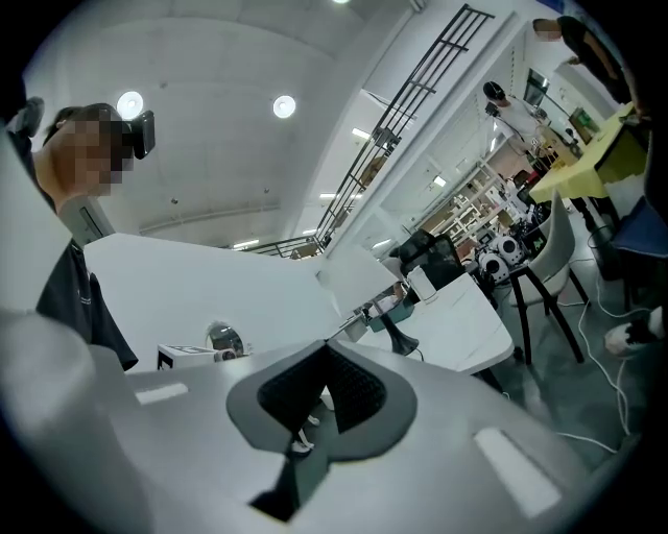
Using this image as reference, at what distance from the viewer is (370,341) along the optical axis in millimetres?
740

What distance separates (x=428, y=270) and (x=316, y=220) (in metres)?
6.357

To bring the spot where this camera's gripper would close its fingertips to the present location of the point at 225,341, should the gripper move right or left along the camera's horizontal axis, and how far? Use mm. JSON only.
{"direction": "left", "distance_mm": 1271}

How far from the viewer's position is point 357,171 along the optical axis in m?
3.535

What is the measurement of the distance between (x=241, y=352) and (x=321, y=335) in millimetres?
1148

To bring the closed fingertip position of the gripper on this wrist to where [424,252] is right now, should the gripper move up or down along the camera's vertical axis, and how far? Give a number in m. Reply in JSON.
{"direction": "up", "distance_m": 0.149}

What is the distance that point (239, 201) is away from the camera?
494.1 centimetres

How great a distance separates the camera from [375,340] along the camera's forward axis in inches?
27.75

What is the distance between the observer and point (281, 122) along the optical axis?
335.1 cm

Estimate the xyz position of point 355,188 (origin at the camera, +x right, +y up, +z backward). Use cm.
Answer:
(61.4, 191.6, -374.0)

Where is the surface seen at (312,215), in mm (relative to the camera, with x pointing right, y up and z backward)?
(-787, 2095, -6586)

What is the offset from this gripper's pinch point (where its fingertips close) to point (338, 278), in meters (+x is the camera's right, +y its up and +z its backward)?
(0.029, 0.011, -0.344)

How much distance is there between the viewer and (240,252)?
7.717 ft

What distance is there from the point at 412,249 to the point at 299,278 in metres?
1.875

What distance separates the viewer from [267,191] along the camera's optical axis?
5152 millimetres

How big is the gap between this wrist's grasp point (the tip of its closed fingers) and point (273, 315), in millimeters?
2264

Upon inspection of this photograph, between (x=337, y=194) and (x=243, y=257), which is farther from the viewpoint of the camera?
(x=337, y=194)

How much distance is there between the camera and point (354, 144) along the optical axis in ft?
14.833

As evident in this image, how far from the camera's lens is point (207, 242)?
5.471m

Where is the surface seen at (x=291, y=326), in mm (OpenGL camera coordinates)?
(-561, -898, -2145)

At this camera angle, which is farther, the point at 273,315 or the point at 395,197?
the point at 395,197

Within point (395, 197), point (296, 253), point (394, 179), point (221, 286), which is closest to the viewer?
point (221, 286)

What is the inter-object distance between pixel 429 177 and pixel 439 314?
4.316 m

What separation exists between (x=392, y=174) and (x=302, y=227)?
16.170 ft

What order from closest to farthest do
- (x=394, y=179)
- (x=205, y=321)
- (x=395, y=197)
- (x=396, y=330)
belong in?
(x=396, y=330) → (x=205, y=321) → (x=394, y=179) → (x=395, y=197)

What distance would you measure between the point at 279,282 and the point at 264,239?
5.379m

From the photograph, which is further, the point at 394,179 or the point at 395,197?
the point at 395,197
